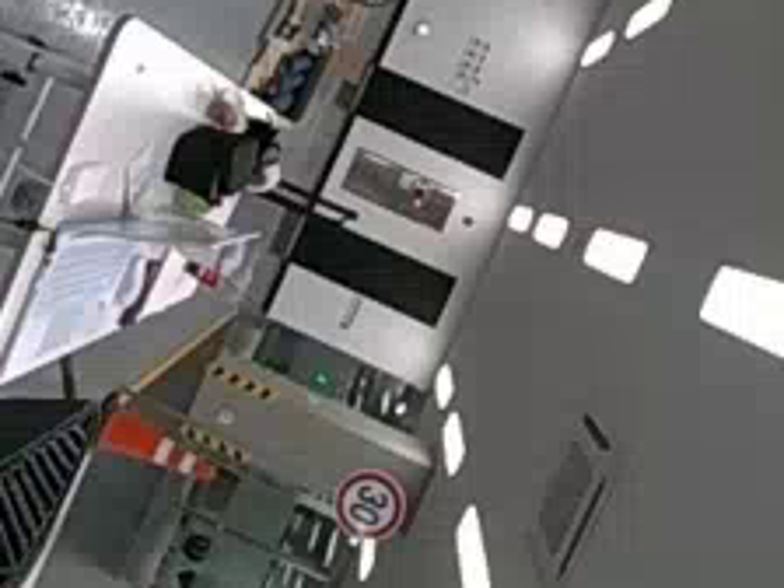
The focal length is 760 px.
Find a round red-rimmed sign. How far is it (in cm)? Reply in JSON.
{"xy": [369, 495], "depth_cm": 503.5}
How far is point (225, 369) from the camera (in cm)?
793.8
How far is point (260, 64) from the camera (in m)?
4.572
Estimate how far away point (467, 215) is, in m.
9.664
